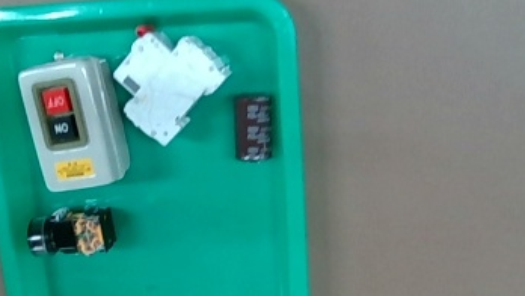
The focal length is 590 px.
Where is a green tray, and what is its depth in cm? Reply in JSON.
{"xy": [260, 295], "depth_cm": 51.6}
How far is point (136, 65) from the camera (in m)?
0.440
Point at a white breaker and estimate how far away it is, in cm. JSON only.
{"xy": [171, 83], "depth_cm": 44.0}
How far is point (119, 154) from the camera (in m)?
0.466
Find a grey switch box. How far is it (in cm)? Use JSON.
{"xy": [71, 121], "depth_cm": 44.0}
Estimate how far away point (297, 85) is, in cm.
43.8
